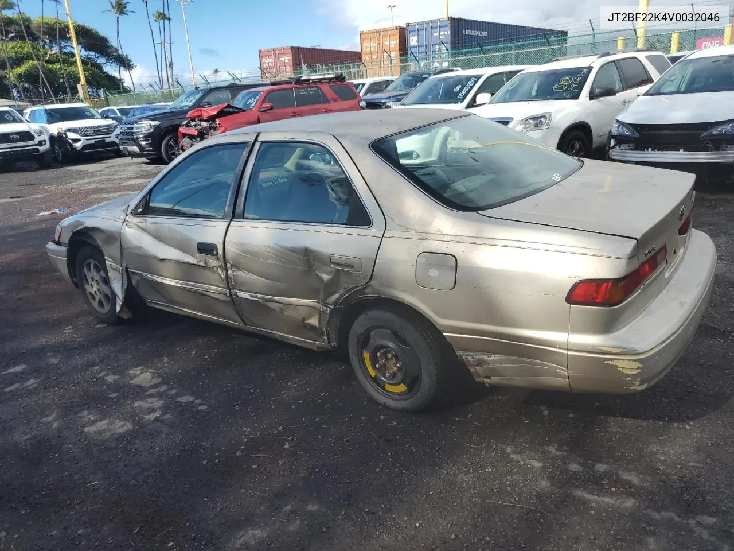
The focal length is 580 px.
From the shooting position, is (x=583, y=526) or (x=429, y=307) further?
(x=429, y=307)

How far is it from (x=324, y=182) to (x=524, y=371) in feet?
4.80

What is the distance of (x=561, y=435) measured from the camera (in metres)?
2.79

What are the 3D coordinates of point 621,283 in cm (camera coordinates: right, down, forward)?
(102, 3, 230)

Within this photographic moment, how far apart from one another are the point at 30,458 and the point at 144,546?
109 centimetres

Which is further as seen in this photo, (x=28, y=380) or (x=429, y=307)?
(x=28, y=380)

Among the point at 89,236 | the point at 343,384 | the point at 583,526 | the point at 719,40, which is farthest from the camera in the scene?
the point at 719,40

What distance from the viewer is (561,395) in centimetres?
310

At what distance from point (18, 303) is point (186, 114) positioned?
9886 mm

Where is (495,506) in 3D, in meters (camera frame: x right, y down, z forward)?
(0.53, 0.95, 2.38)

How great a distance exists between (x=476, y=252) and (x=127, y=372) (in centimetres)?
262

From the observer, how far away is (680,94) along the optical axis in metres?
7.34

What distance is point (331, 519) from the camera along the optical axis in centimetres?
240

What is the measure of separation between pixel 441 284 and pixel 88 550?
6.10 feet

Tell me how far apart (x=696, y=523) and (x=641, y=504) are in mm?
196

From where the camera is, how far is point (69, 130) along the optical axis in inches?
698

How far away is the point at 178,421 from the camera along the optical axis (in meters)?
3.25

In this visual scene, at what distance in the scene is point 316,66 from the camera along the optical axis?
33656mm

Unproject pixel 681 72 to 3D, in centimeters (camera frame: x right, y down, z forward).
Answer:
(433, -280, 792)

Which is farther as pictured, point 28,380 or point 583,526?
point 28,380

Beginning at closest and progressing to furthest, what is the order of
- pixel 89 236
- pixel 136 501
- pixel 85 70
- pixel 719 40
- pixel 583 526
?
1. pixel 583 526
2. pixel 136 501
3. pixel 89 236
4. pixel 719 40
5. pixel 85 70

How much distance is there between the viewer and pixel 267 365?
12.5 ft

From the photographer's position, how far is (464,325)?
8.63 feet
